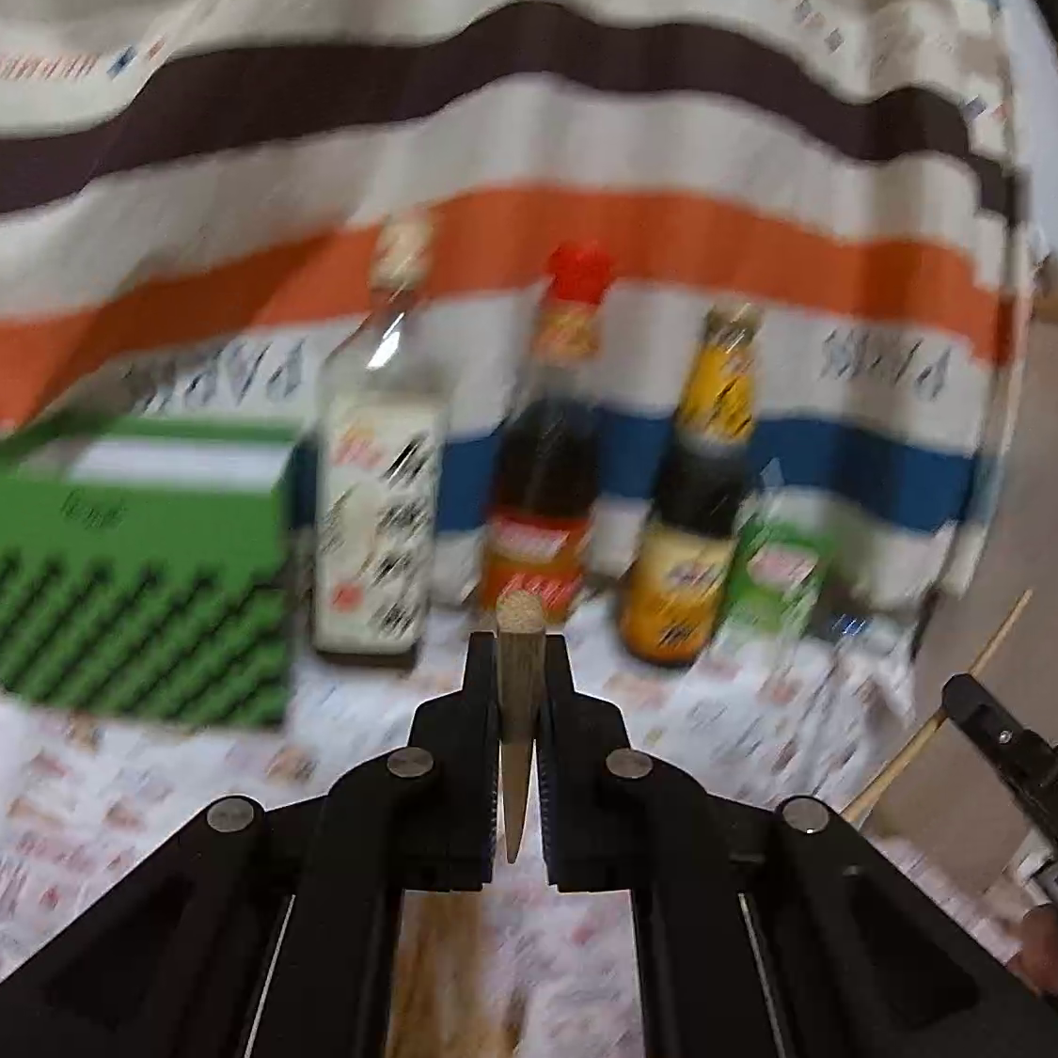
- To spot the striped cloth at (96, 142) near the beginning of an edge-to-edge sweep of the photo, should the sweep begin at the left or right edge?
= left
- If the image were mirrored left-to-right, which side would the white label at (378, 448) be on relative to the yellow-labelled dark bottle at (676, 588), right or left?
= right
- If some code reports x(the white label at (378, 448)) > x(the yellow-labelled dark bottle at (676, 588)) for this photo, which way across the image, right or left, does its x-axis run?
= left
